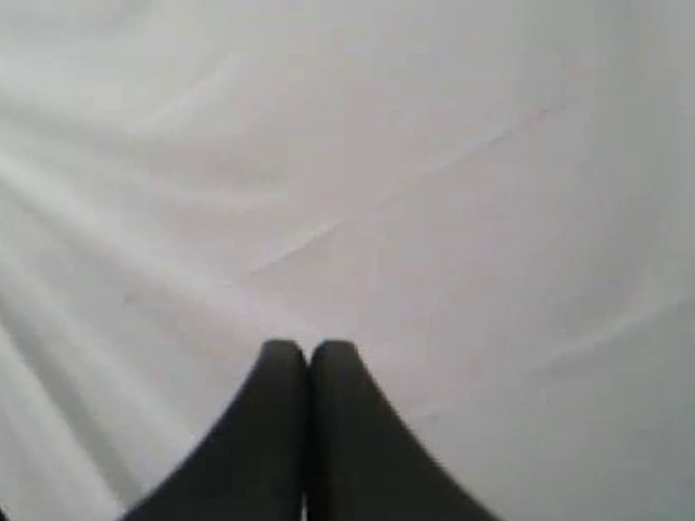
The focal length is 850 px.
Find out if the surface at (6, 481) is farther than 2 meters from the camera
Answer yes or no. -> No.
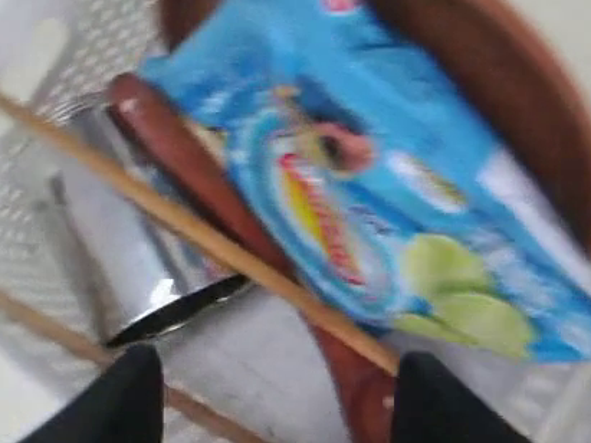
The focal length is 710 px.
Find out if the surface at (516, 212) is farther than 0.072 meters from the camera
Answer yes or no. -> Yes.
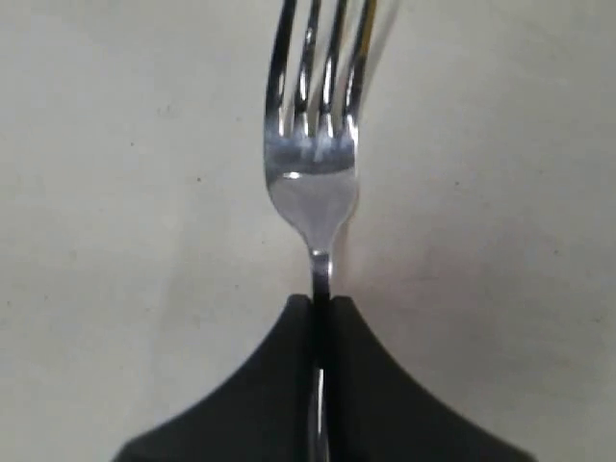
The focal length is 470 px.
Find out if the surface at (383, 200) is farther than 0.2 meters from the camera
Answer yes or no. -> No.
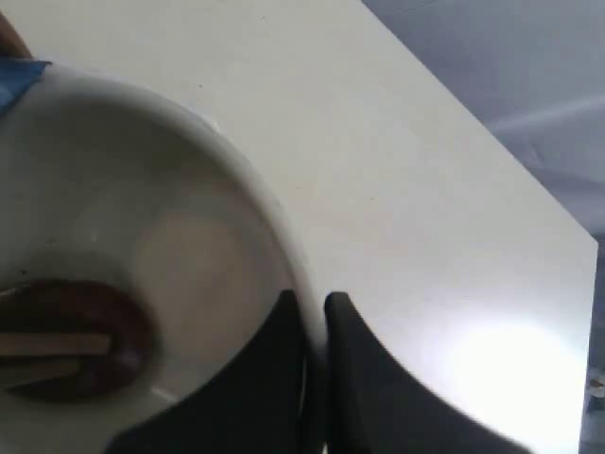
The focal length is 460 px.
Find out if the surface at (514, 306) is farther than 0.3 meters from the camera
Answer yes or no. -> Yes.
